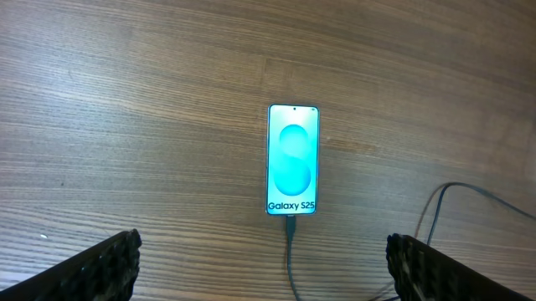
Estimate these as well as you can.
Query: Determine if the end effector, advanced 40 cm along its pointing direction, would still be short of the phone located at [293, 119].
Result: No.
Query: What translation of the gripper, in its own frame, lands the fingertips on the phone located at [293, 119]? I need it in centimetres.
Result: Right by 3.3 cm; down by 4.8 cm; forward by 26.8 cm.
